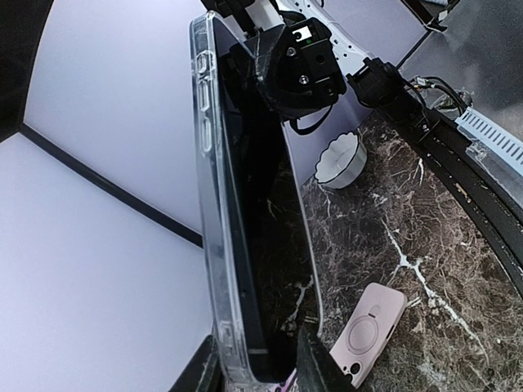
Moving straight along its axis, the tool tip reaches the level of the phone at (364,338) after 157 millimeters.
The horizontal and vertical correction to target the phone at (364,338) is 143 millimeters to the right and 218 millimeters down.
